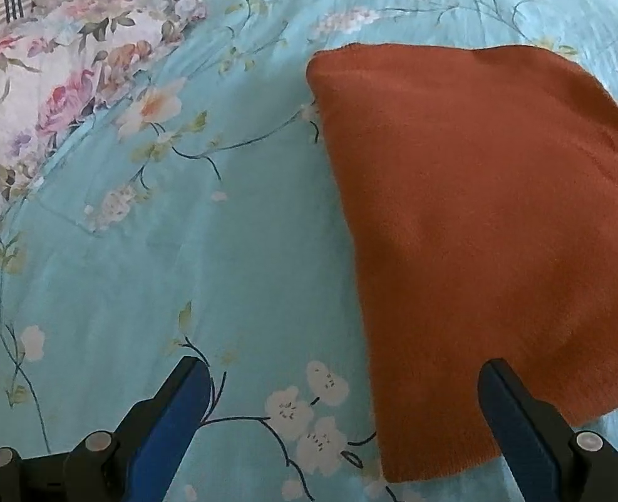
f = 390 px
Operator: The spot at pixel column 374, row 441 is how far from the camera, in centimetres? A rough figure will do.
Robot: 16 centimetres
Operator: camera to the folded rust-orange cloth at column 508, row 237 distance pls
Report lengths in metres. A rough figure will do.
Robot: 0.17 metres
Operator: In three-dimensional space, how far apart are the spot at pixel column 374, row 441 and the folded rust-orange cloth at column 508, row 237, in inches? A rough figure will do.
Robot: 5 inches
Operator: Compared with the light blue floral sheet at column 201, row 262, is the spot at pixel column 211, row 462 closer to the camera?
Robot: yes
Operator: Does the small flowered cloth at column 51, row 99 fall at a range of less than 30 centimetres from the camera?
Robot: no
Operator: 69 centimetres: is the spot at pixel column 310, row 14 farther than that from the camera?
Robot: no
